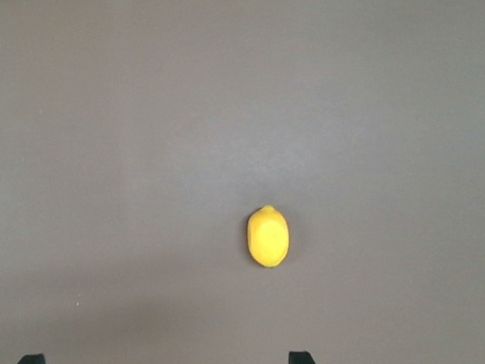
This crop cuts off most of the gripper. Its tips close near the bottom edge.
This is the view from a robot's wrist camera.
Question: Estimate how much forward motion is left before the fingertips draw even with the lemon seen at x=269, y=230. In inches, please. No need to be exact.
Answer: Approx. 17 in.

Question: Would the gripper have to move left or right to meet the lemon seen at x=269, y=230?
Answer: I'd say right.

